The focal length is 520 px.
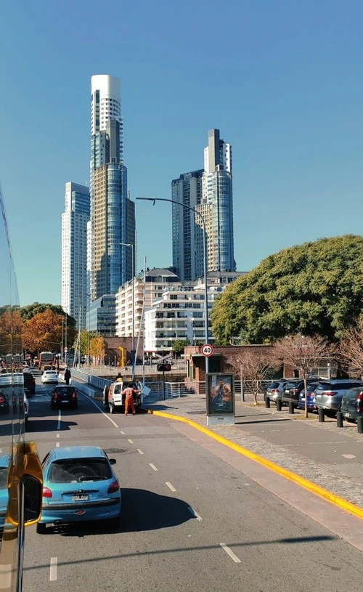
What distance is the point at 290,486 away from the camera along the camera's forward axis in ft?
38.7

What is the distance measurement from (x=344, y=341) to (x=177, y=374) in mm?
19135

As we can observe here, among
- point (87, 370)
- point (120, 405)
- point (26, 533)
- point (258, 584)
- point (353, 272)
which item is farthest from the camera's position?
point (87, 370)

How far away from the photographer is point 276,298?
1747 inches

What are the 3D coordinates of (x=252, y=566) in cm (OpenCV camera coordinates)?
(95, 362, 698)

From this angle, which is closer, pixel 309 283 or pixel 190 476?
pixel 190 476

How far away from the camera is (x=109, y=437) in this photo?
759 inches

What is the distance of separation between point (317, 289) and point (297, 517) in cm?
3345

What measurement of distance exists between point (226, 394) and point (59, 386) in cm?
1364

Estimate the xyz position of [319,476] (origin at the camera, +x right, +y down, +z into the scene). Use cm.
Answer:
(324, 426, 1230)

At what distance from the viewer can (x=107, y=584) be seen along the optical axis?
6430mm

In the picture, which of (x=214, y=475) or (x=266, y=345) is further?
(x=266, y=345)

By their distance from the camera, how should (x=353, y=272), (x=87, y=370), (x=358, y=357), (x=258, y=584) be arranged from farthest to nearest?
(x=87, y=370)
(x=353, y=272)
(x=358, y=357)
(x=258, y=584)

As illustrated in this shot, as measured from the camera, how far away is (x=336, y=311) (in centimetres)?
4028

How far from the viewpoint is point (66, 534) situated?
8.49 meters

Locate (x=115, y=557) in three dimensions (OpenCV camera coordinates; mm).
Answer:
(-931, 3665, 7324)

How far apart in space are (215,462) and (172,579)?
8278 mm

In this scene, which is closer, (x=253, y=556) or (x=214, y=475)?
(x=253, y=556)

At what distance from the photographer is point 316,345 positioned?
34.1 meters

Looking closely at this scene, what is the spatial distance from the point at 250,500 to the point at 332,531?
2.25m

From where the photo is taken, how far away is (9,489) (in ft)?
8.80

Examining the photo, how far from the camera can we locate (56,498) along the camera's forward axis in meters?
8.35

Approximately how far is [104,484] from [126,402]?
19.0 m
